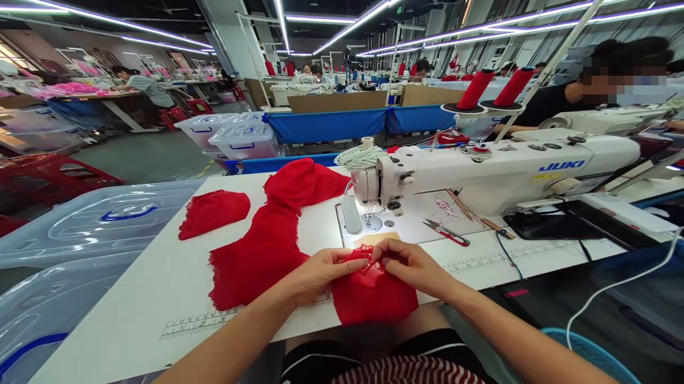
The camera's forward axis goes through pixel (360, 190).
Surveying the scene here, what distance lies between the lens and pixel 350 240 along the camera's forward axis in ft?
1.213

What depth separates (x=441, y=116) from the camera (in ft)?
6.474

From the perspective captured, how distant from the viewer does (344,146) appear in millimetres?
2034

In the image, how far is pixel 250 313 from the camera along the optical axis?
0.194 meters

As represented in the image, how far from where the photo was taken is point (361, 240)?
1.209ft

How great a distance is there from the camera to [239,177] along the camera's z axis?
22.90 inches

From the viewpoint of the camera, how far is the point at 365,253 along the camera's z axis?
0.866 feet

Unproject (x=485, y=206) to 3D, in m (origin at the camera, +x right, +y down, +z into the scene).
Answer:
(0.303, 0.052, 0.412)

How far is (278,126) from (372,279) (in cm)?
169.5

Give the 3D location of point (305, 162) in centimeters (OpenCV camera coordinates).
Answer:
(-15.4, -10.5, 47.5)

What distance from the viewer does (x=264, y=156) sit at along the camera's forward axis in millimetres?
1405

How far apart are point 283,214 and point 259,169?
1.670 feet

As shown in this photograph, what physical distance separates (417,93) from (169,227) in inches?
81.92

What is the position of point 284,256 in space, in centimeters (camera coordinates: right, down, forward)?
(-13.6, 15.8, 30.5)

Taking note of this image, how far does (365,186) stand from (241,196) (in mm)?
418

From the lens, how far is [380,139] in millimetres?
2324
